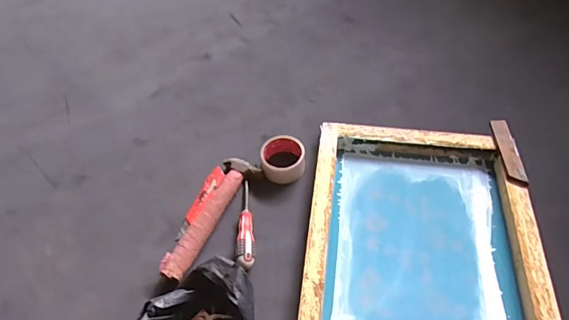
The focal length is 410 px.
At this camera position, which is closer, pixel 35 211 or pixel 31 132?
pixel 35 211

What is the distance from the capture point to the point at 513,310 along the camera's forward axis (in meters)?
0.626

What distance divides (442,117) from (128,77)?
2.375ft

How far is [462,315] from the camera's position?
2.050ft

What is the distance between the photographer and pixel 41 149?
85.4cm

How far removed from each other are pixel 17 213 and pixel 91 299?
0.777 ft

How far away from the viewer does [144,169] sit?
833 mm

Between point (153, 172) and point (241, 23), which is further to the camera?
point (241, 23)

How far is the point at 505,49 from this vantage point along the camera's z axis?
3.434 ft

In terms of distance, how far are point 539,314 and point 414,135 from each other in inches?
14.45

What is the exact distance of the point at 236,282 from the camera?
56.4 centimetres

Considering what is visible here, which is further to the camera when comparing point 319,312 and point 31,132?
point 31,132

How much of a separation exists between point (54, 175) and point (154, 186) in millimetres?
202

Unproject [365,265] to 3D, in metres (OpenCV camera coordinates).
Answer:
(0.137, 0.176, 0.687)

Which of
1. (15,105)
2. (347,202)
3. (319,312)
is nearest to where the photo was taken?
(319,312)

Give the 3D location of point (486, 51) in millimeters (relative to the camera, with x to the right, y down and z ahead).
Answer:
(509, -274, 1033)

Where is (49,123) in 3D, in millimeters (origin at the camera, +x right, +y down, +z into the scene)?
(-521, -81, 905)

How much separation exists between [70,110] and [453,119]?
850 mm

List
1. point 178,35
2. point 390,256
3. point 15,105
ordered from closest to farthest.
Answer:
point 390,256 → point 15,105 → point 178,35

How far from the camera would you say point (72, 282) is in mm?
702

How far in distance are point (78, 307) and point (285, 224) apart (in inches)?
14.57

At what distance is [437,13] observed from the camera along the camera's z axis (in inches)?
42.82

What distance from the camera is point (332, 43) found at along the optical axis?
3.398 ft
